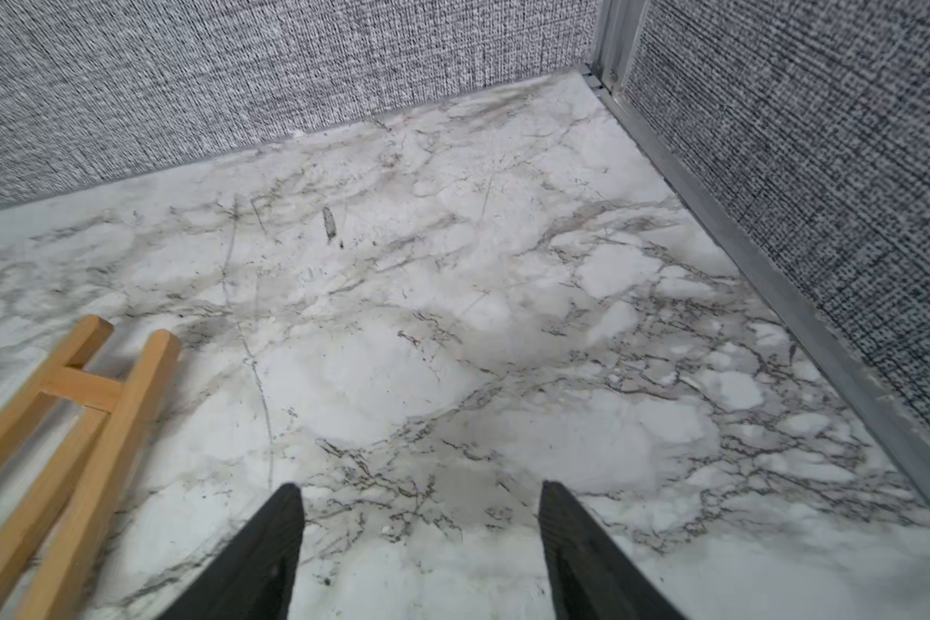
**Question:** How far forward must the end effector still travel before its fingertips draw even with the easel at x=120, y=401? (Unit: centimetres) Reply in plain English.
**Answer:** In the gripper's forward direction, the gap from the tips to the easel at x=120, y=401 measures 12.0 cm.

**Question:** Horizontal alignment with the easel at x=120, y=401 requires moving which way, left or right? Reply in plain English.
**Answer:** To grasp the easel at x=120, y=401, the jaws have to slide left.

